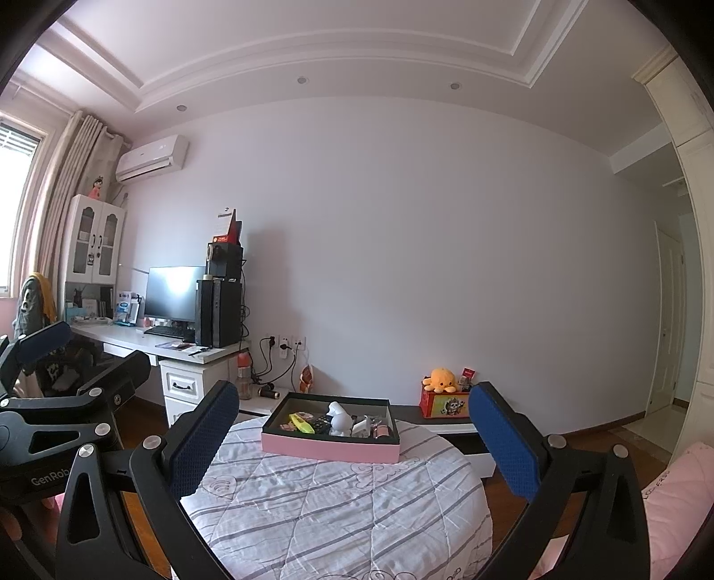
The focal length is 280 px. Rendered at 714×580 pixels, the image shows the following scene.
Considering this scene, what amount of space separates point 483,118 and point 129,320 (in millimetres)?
3218

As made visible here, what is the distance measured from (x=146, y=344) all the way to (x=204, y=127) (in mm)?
1831

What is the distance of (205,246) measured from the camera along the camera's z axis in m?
1.706

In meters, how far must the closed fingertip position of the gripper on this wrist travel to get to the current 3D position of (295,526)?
0.324

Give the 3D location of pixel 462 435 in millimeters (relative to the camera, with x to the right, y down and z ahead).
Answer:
(572, 662, 1216)

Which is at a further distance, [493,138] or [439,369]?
[493,138]

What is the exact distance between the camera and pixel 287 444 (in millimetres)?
490

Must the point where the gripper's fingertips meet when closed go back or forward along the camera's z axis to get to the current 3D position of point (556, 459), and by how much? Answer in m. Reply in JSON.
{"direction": "back", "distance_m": 0.071}

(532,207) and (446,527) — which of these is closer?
(446,527)

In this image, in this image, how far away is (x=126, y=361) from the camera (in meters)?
0.103

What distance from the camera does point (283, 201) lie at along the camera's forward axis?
1671 millimetres

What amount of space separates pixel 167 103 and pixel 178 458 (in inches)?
104.45

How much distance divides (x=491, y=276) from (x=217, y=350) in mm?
1670

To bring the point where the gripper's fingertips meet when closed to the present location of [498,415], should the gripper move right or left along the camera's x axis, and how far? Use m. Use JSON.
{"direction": "right", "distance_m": 0.056}

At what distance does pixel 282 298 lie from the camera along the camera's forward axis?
165.5 cm

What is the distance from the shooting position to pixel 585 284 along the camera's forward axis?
1533 millimetres

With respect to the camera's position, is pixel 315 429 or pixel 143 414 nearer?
pixel 315 429

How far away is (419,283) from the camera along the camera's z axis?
161.0 cm

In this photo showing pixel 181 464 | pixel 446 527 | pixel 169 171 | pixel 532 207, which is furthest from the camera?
pixel 169 171

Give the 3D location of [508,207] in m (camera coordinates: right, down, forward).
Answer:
(1.076, -0.675, 1.583)

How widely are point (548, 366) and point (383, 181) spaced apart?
67.11 inches

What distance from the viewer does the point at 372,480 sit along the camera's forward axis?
1.384 ft

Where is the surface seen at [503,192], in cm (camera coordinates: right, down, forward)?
(105.5, -78.5, 158.6)

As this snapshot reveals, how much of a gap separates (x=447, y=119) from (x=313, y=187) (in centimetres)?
114.8

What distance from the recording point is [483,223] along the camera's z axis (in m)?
1.592

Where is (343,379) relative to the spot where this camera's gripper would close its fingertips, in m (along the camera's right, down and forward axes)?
(-0.045, 0.406, 1.498)

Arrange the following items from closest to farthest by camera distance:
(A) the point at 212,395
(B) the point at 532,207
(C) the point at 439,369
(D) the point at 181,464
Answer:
(D) the point at 181,464 < (A) the point at 212,395 < (C) the point at 439,369 < (B) the point at 532,207
